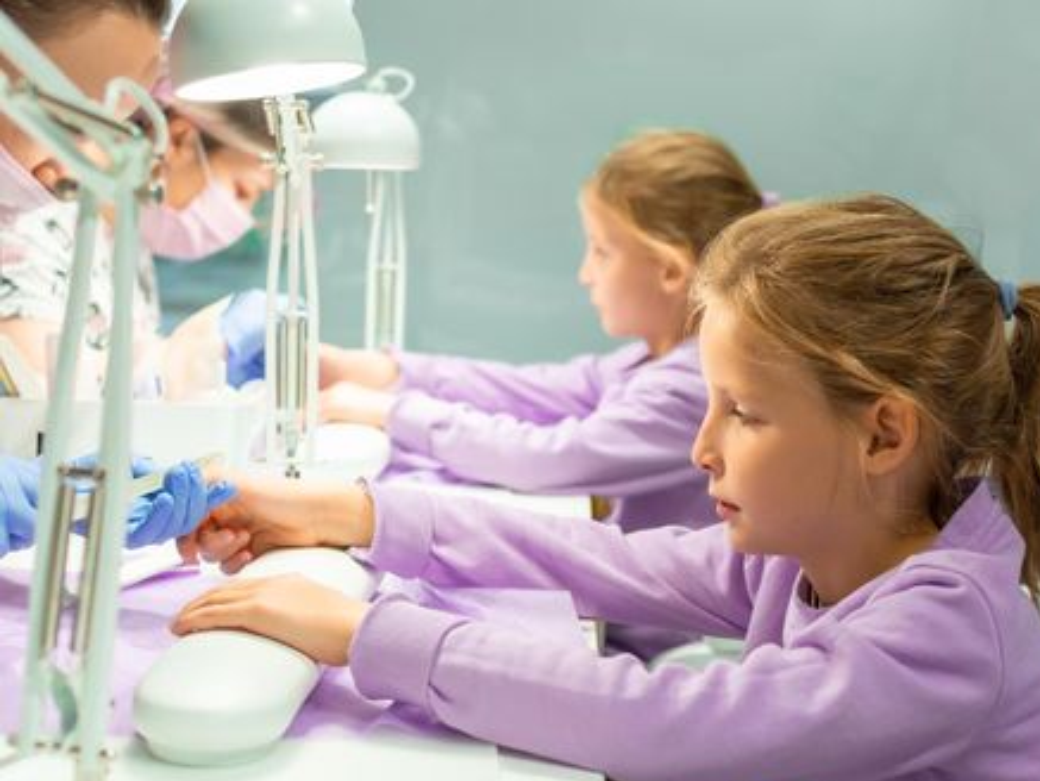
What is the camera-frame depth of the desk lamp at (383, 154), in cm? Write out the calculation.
Edge pixels: (374, 71), (390, 349)
Actual size across the view: about 29.2 cm
Apparent size = sqrt((390 - 374)^2 + (349 - 71)^2) = 278 px
Focal length: about 1490 px
Depth = focal length * actual size / apparent size = 1490 * 29.2 / 278 = 156.5 cm
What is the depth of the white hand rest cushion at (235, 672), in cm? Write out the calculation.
Edge pixels: (354, 558), (157, 758)
Actual size across the view: about 13.9 cm
Apparent size = sqrt((354 - 157)^2 + (758 - 558)^2) = 281 px
Depth = focal length * actual size / apparent size = 1490 * 13.9 / 281 = 73.7 cm
